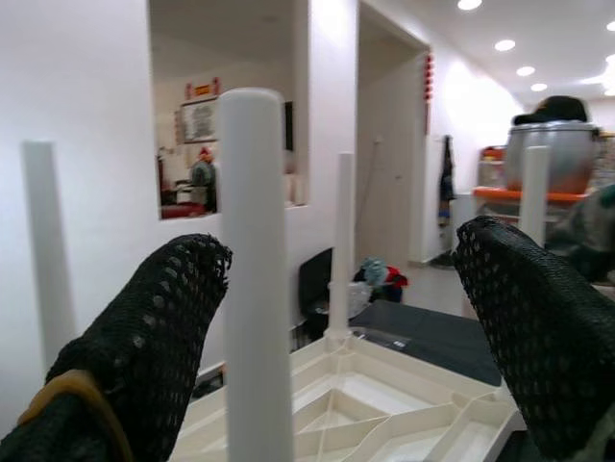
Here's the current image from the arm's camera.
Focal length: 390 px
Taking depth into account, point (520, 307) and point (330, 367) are 58.4 cm apart.
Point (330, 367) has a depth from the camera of 61.8 cm.
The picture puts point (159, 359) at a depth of 6.5 cm.
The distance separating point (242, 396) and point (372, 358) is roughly 50.6 cm.
